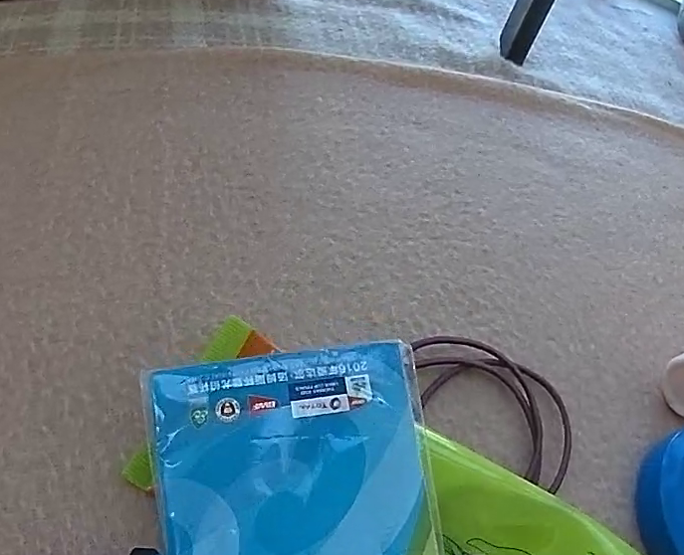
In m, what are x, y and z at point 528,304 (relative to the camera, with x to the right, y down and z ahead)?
(0.056, 0.007, 0.180)

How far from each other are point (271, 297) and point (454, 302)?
52mm

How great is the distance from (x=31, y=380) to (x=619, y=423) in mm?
160

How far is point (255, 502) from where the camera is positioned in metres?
0.11

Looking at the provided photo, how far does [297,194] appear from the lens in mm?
183

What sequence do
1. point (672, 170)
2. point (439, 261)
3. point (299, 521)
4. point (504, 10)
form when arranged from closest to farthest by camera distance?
1. point (299, 521)
2. point (439, 261)
3. point (672, 170)
4. point (504, 10)

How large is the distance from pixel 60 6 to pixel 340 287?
0.579 ft

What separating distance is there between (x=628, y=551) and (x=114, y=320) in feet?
0.45

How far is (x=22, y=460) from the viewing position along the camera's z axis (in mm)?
119

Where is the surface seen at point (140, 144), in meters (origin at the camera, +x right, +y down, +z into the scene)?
(-0.061, -0.043, 0.181)

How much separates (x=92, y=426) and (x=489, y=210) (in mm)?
139

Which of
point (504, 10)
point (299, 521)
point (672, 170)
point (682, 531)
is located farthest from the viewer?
point (504, 10)

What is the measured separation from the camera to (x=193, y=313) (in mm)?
151

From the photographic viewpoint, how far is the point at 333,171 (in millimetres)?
192

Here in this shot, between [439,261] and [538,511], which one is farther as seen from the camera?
[439,261]

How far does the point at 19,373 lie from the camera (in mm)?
130

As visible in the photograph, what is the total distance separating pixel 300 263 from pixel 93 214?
6.0cm

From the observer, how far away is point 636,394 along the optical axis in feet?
0.56

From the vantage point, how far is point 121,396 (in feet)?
0.44

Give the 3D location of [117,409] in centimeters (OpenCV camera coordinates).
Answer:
(-5.1, 2.9, 13.2)

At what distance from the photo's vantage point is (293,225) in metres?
0.17

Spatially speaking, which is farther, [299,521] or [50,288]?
[50,288]
